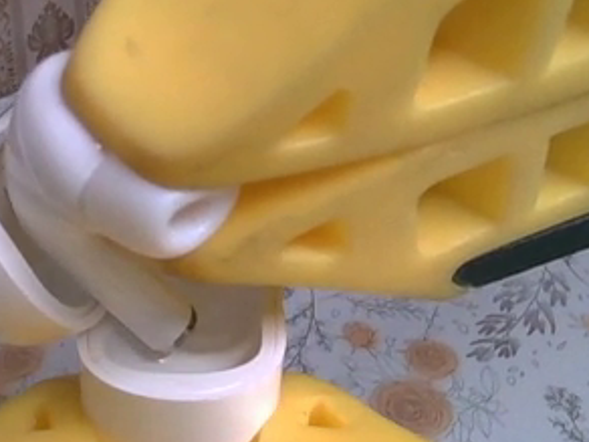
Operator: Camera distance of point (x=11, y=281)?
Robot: About 2.6in from the camera.
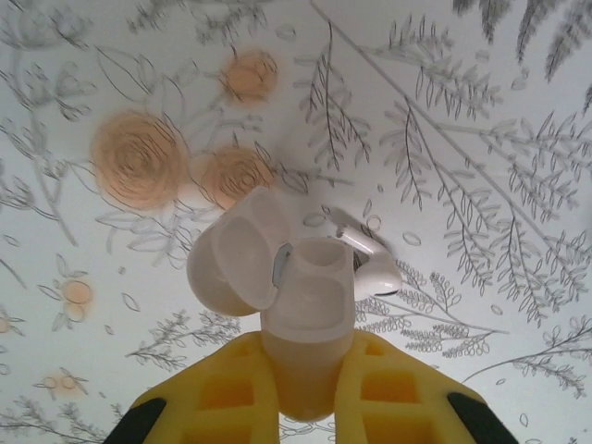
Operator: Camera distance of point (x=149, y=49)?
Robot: About 5.4in from the camera.
